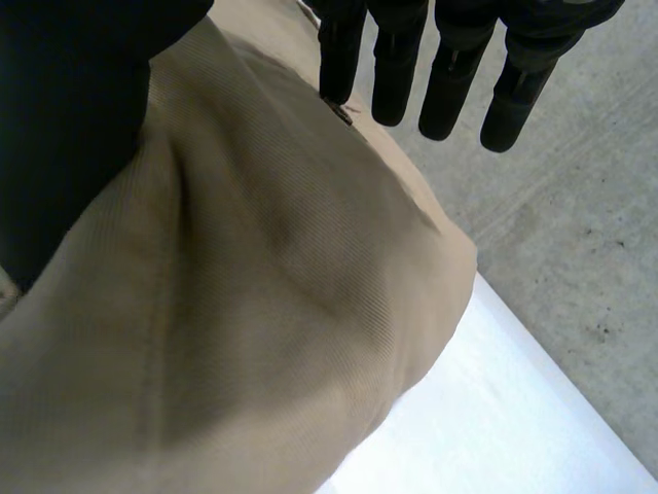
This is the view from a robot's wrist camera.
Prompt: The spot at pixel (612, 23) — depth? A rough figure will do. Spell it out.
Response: twenty-three inches

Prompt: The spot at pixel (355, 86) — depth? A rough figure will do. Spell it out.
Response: thirty-three inches

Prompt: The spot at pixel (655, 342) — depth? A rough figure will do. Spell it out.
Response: twenty inches

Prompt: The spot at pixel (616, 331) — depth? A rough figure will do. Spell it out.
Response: twenty-one inches

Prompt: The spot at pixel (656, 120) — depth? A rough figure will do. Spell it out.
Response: twenty-one inches

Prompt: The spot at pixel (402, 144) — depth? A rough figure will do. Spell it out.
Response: twenty-nine inches

